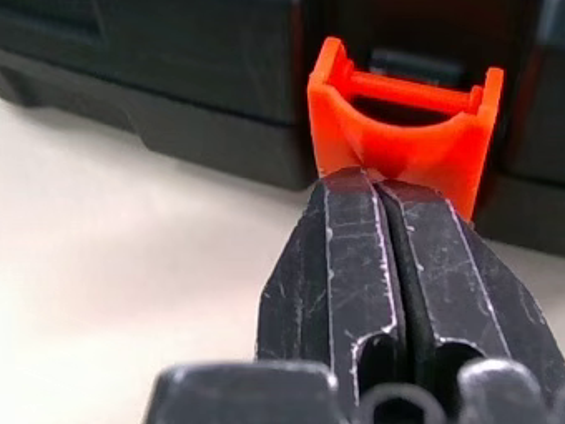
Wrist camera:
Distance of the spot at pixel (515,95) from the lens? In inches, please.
~3.7 inches.
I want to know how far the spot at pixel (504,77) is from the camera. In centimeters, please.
~9.5 centimeters.
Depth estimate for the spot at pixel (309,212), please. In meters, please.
~0.085 meters.
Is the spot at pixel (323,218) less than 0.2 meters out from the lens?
Yes.
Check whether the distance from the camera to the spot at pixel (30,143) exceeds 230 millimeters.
No.
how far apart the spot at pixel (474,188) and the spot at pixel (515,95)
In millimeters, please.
~16 millimeters.
